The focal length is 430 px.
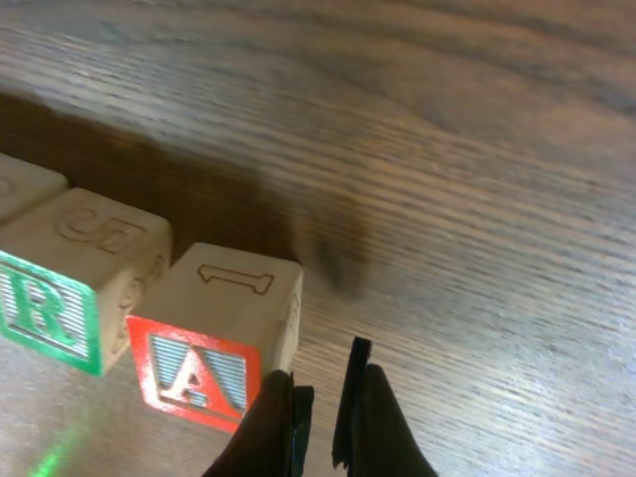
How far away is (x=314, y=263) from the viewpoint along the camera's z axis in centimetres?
10.6

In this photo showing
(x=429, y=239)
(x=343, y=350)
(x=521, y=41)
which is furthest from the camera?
(x=343, y=350)

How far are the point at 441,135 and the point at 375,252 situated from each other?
0.099ft

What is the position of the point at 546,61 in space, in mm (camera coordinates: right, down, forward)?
(38, -30, 73)

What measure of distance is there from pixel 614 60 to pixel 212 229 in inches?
3.45

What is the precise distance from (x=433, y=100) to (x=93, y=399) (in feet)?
0.543

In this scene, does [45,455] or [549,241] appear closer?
[549,241]

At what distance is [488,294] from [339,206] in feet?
0.128

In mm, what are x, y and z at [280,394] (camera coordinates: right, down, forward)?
(-7, 28, 76)

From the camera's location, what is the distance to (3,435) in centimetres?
20.5

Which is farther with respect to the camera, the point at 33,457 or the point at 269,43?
the point at 33,457

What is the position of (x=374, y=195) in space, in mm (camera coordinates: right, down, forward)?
(12, -9, 93)

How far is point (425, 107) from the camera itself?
8.1 centimetres

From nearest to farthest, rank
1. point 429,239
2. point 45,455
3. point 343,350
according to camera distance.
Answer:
point 429,239 → point 343,350 → point 45,455

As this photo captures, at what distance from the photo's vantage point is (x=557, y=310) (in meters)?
0.096

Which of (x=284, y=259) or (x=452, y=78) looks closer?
(x=452, y=78)

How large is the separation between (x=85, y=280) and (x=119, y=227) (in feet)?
0.063

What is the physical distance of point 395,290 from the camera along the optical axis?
104 mm

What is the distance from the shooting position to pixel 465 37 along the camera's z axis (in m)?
0.074

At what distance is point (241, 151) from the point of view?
9.5cm

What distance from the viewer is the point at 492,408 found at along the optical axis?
11.6 centimetres

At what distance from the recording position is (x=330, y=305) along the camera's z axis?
11.1 cm

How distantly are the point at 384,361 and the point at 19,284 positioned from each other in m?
0.090
